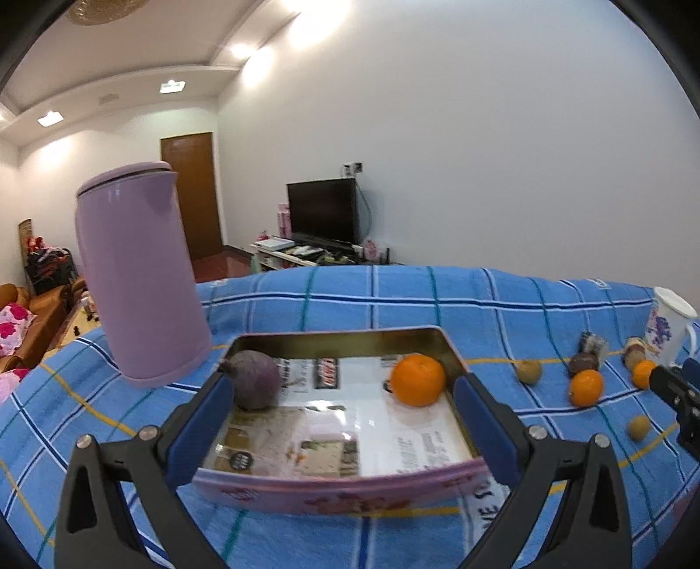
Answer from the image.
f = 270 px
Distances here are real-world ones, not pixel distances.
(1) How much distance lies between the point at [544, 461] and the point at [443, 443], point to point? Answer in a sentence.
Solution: As the crow flies, the point at [544, 461] to the point at [443, 443] is 5.5 inches.
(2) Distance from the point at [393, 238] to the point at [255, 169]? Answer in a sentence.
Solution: The actual distance between the point at [255, 169] and the point at [393, 238] is close to 79.5 inches.
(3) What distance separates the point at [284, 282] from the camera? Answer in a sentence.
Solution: Measured from the camera, the point at [284, 282] is 13.5 inches away.
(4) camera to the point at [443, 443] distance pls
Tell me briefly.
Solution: The point at [443, 443] sits 6.7 inches from the camera.
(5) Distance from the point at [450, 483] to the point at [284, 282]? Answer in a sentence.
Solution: The straight-line distance between the point at [284, 282] and the point at [450, 483] is 11.6 inches.
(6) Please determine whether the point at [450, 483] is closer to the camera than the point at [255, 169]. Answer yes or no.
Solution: Yes.
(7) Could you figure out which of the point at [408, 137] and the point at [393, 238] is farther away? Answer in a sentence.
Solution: Given the point at [408, 137] and the point at [393, 238], the farther one from the lens is the point at [393, 238].
